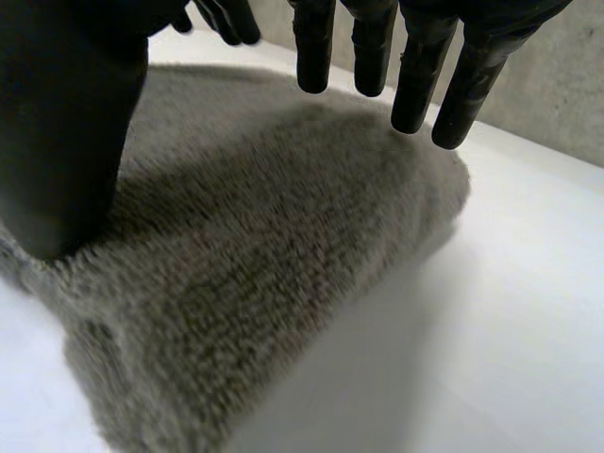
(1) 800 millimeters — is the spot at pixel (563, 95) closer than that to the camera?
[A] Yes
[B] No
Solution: A
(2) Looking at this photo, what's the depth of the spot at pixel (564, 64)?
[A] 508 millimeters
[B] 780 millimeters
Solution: A
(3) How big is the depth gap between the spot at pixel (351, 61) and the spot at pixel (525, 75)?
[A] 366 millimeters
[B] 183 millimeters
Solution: B
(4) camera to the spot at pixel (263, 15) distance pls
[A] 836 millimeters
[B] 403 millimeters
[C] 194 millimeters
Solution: A
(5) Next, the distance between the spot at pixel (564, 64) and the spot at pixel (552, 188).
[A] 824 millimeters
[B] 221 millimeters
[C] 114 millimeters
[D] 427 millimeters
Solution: B
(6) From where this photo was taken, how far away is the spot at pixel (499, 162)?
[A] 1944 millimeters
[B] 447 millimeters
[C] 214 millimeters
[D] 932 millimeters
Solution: B
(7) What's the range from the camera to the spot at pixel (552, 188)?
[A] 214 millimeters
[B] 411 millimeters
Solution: B
